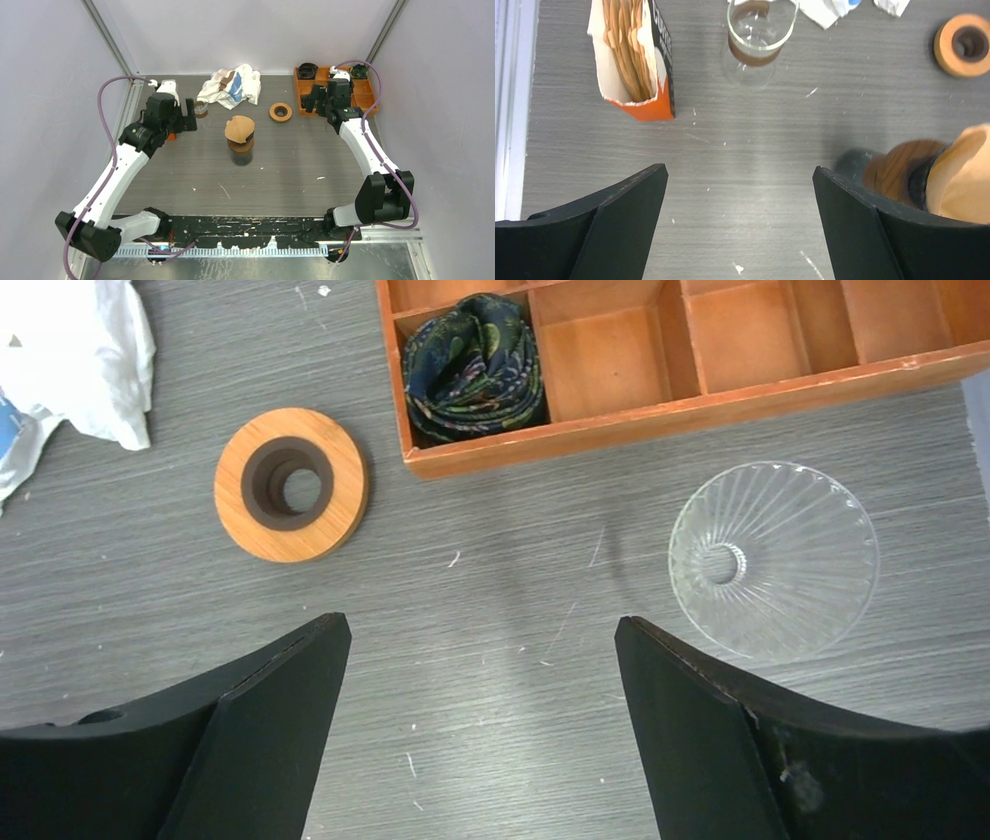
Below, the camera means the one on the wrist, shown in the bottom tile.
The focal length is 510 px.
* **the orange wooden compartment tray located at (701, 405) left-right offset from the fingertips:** right by 12.1 cm
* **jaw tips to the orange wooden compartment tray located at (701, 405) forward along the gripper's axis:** 16.2 cm
